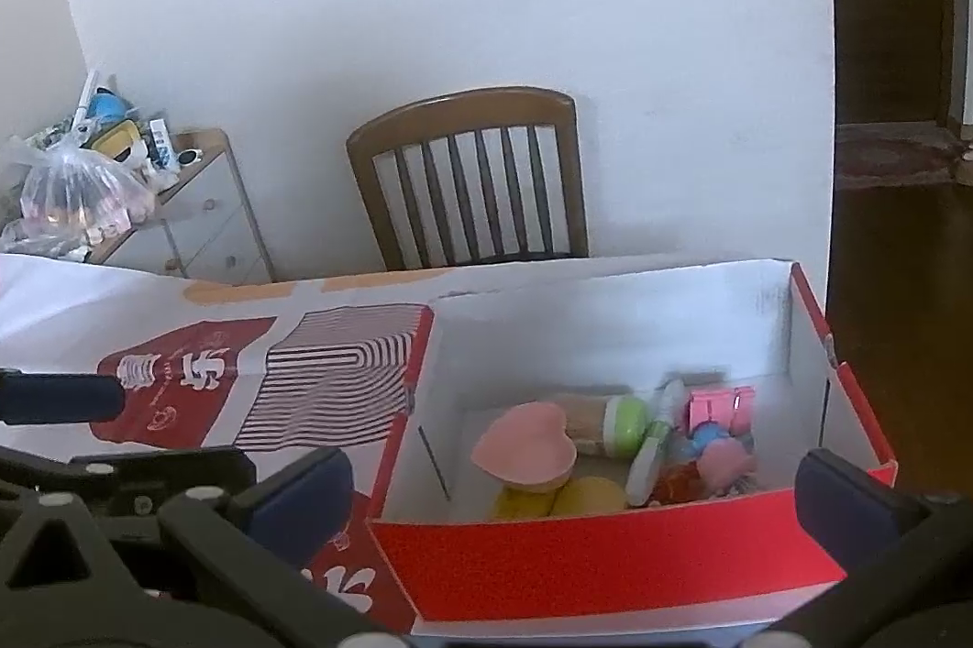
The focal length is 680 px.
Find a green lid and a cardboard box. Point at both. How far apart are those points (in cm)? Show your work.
Green lid: at (624, 429), depth: about 45.9 cm
Cardboard box: at (721, 561), depth: about 34.4 cm
Offset across the image: about 7.0 cm
Depth offset = 45.9 - 34.4 = 11.5 cm
Distance = sqrt(offset across the image^2 + depth offset^2) = sqrt(7.0^2 + 11.5^2) = 13.5 cm
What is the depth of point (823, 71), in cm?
124.7
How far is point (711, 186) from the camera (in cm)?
139.3
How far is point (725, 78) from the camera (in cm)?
126.4
